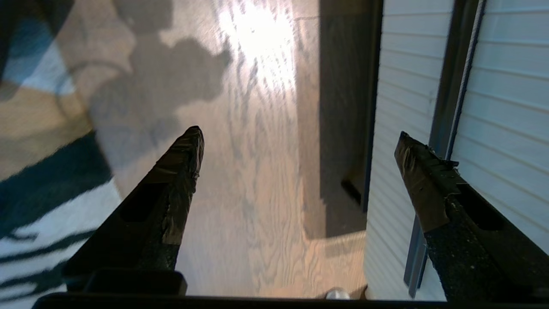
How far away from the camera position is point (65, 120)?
428 mm

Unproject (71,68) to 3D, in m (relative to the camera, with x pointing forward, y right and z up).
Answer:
(0.403, -0.303, 0.128)

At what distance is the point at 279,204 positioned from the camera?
593 mm

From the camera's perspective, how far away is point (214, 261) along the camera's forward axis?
61.6cm

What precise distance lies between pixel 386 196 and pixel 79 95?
494 mm

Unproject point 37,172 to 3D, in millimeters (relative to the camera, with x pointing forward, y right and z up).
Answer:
(448, -393, -27)

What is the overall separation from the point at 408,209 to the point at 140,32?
455 mm

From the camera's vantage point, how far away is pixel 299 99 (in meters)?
0.50

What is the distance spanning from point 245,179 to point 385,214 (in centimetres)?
26.2

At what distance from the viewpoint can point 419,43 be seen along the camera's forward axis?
0.994ft

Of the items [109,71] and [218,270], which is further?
[218,270]

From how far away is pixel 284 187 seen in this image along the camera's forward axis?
1.894 ft

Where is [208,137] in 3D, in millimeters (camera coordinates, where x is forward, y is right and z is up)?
(493, -123, 34)

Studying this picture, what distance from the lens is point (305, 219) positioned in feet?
2.06

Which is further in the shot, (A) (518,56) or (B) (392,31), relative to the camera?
(B) (392,31)

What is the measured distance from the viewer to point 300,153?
551 mm

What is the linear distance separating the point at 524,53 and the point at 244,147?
1.324 feet

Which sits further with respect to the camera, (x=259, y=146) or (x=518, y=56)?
(x=259, y=146)

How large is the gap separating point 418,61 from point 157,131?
0.40 metres

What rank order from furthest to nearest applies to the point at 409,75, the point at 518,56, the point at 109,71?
1. the point at 109,71
2. the point at 409,75
3. the point at 518,56

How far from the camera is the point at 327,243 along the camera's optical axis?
677mm

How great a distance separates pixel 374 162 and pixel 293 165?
0.17 m

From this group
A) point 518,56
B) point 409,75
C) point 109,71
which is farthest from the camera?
point 109,71
